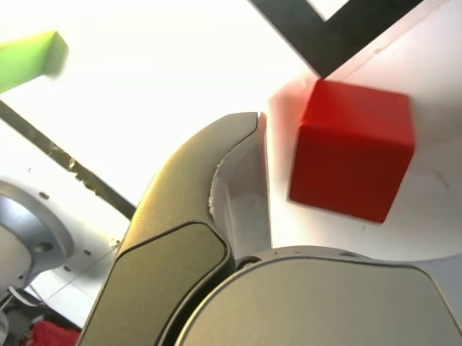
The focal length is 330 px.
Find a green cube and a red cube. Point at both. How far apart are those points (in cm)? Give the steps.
Green cube: at (24, 62), depth: about 17.3 cm
Red cube: at (353, 152), depth: about 11.5 cm
Gap in the image plane: about 16.4 cm
Depth gap = 17.3 - 11.5 = 5.8 cm
Distance = sqrt(gap in the image plane^2 + depth gap^2) = sqrt(16.4^2 + 5.8^2) = 17.4 cm
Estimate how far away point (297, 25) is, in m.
0.14
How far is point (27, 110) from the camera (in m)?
0.22
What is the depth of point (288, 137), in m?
0.17
